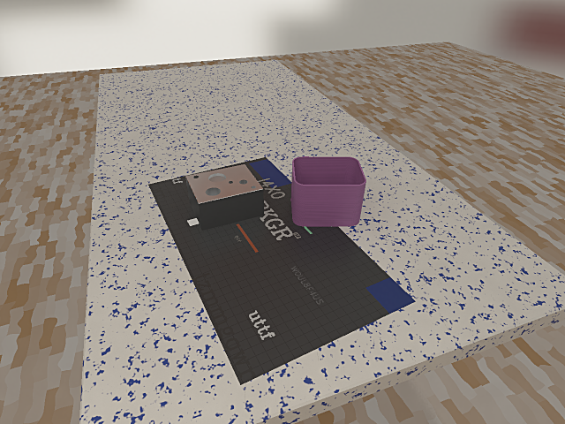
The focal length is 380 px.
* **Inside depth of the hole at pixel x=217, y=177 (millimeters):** 4
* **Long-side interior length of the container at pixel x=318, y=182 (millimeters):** 93
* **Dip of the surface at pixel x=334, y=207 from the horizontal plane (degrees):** 90
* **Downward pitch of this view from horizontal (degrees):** 36
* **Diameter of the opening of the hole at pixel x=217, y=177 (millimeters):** 25
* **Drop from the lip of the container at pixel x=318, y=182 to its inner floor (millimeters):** 65
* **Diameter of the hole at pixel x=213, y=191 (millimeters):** 21
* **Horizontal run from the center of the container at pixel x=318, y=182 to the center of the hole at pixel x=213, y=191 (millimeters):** 159
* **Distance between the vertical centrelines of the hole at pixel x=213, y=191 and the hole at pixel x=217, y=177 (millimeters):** 37
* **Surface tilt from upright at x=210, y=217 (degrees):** 0
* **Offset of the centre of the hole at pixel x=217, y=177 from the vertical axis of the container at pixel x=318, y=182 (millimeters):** 157
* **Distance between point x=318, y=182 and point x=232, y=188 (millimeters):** 136
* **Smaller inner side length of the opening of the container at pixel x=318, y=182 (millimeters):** 76
